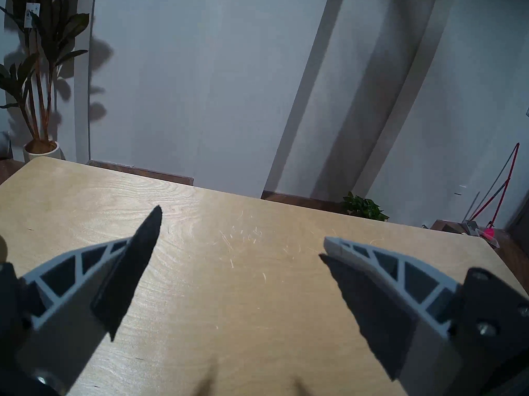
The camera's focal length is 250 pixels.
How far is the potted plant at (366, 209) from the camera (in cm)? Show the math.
Actual span ≈ 35.1 cm
Edges: (343, 200), (388, 218)
Apparent span = √((388 − 343)² + (218 − 200)²) = 48 px
Depth = focal length × actual span / apparent span = 250 × 35.1 / 48 = 182.8 cm
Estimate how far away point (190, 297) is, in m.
0.311
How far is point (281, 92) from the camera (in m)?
1.470
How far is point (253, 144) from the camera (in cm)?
162.1
